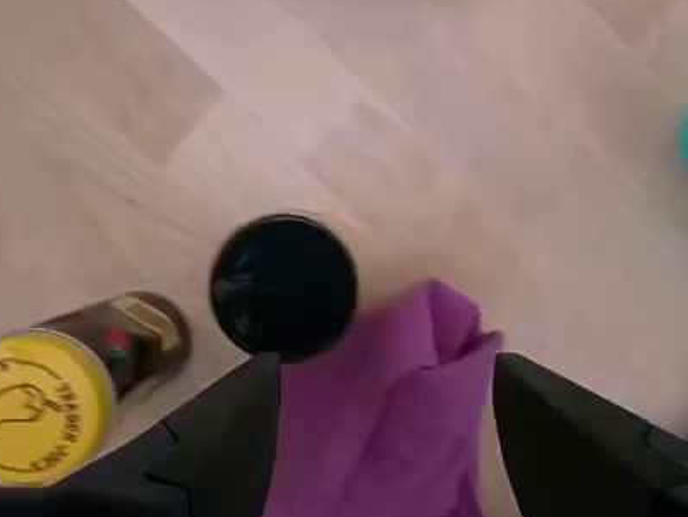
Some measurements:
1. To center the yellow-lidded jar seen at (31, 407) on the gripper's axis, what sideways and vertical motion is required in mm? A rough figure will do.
105 millimetres to the left and 42 millimetres down should do it.
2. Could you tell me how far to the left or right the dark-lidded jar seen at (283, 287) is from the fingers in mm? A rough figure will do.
26 millimetres to the left, approximately.
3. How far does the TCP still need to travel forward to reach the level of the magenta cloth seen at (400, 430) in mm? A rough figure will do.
Estimated 92 millimetres.
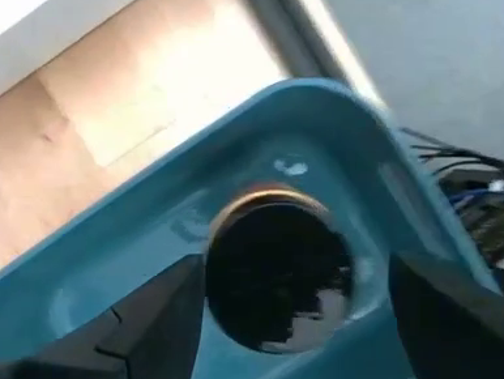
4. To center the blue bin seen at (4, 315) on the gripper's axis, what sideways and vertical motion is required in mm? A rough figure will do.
125 millimetres to the left and 61 millimetres down should do it.
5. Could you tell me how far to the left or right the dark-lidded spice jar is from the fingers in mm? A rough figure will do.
3 millimetres to the left, approximately.
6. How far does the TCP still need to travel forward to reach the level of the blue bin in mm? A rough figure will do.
Estimated 65 millimetres.
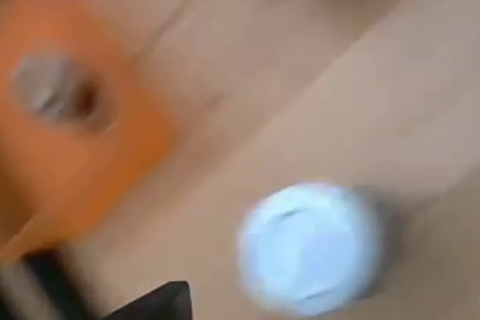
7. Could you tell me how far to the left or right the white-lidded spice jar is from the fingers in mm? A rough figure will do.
2 millimetres to the left, approximately.
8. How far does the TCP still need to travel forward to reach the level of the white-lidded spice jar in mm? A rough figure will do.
Estimated 52 millimetres.
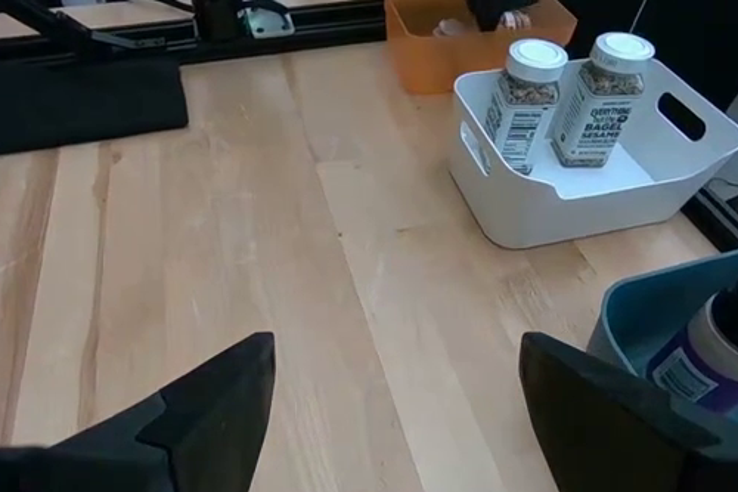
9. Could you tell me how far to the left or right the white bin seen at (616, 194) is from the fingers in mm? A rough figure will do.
184 millimetres to the right, approximately.
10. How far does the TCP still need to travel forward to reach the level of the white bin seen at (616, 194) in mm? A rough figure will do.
Estimated 257 millimetres.
